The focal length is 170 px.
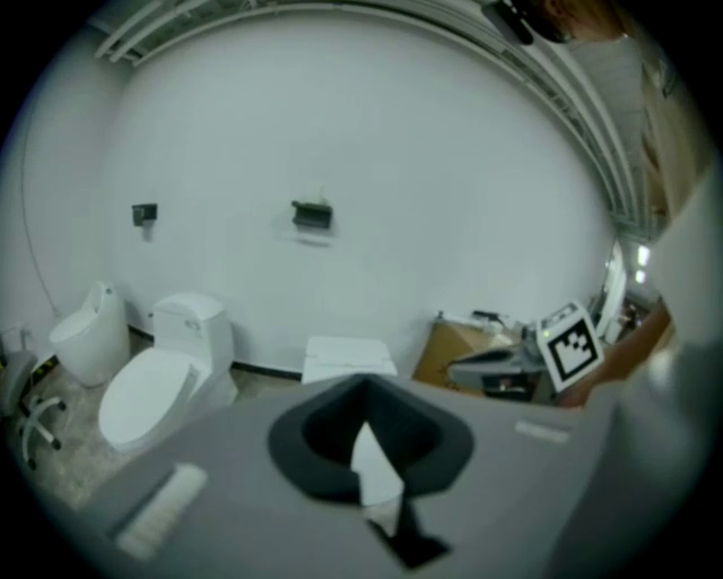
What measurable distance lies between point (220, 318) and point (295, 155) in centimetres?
82.4

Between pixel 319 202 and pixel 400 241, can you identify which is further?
pixel 400 241

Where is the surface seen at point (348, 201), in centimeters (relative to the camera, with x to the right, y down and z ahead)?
(-7.4, -40.8, 74.2)

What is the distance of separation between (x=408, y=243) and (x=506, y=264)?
75.3cm

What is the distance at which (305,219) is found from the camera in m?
0.684

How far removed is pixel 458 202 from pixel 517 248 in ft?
1.982

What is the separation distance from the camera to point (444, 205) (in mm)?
792

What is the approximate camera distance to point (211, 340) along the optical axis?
22.53 inches

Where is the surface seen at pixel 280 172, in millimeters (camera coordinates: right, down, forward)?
(-390, -544, 656)

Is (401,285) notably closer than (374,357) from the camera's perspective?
No

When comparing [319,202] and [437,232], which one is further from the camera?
[437,232]

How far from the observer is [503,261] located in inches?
37.30

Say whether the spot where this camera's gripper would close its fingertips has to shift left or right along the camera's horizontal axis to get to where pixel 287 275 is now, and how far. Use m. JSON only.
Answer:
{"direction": "left", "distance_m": 0.400}

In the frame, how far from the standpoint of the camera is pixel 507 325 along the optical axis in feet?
3.335

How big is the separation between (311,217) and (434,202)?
0.617 metres

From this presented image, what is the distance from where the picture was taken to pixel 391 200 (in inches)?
29.94

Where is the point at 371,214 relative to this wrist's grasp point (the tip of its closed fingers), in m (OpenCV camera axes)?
(0.024, -0.411, 0.663)

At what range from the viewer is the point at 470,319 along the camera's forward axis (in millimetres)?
920

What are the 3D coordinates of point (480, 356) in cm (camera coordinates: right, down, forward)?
(17.0, 9.9, 21.1)

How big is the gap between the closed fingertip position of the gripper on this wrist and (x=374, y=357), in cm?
70.1

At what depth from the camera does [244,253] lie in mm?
758

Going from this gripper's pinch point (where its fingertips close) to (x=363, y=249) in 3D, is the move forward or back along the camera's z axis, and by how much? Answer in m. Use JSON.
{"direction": "forward", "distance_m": 0.717}

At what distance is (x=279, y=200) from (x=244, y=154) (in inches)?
12.52

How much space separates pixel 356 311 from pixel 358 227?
444 millimetres

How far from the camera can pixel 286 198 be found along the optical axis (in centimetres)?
70.1
